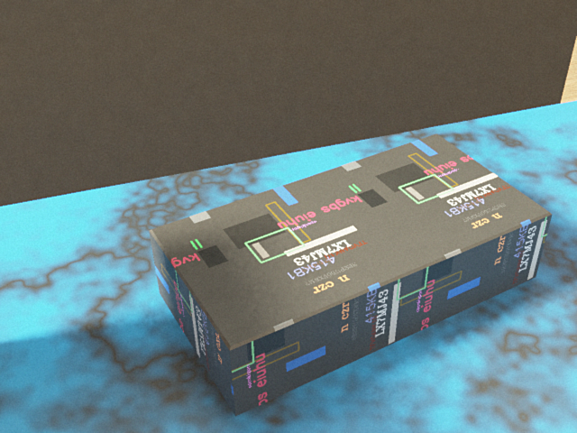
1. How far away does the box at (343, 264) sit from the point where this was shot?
That's 25 centimeters.
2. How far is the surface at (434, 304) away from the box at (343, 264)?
Around 4 centimeters, point to point.
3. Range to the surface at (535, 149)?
36 centimeters.
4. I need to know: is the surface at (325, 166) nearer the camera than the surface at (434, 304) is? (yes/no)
No
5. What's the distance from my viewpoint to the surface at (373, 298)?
The camera is 24 centimeters from the surface at (373, 298).
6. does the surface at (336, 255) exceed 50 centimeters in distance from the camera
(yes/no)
No
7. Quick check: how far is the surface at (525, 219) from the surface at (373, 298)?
About 7 centimeters.
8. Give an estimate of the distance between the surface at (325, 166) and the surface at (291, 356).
It's about 14 centimeters.
